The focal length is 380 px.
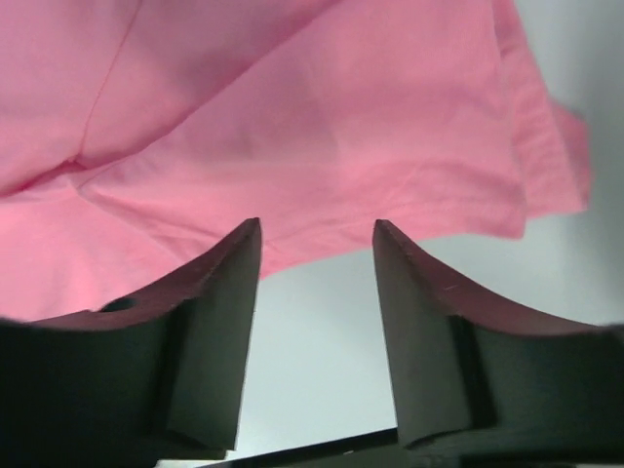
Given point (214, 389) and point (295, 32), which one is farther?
point (295, 32)

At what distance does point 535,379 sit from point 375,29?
0.183 m

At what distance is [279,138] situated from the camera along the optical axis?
20.7 cm

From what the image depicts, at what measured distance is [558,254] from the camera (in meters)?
0.246

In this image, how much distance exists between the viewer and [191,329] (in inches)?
3.13

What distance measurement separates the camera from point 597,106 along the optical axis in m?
0.201

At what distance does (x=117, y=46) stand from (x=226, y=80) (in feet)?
0.178

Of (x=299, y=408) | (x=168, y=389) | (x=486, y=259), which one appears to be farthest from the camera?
(x=299, y=408)

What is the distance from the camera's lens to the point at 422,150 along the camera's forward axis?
213 mm

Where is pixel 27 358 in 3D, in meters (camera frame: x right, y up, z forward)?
(-0.031, -0.014, 0.041)

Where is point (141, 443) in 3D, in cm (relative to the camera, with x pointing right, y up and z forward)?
(-2.9, -3.6, 6.5)

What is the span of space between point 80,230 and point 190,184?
0.079m

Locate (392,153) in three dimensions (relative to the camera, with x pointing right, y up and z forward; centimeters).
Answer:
(4.6, 4.5, 21.4)

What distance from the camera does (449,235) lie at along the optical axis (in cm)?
23.9

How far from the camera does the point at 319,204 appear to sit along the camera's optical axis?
0.228 metres

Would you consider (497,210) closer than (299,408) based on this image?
Yes

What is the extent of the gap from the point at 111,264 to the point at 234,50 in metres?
0.157

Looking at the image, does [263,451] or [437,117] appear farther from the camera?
[263,451]

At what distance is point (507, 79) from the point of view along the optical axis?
19.5cm

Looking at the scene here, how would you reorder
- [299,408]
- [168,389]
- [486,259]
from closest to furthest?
[168,389], [486,259], [299,408]

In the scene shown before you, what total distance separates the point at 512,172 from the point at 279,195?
0.136m

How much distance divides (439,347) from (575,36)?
197 millimetres

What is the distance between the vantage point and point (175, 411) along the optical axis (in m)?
0.074
